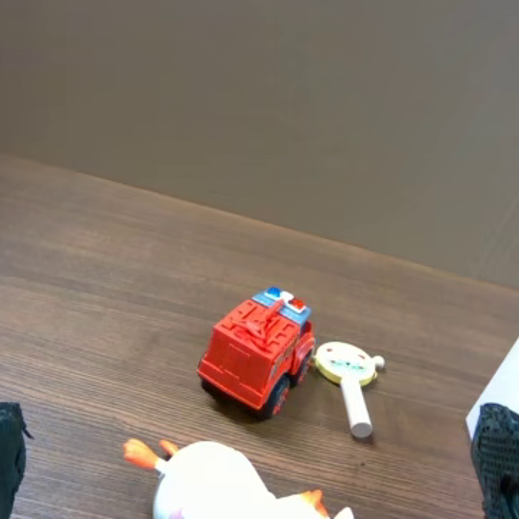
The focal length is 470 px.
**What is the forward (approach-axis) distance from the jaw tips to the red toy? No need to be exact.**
17 centimetres.

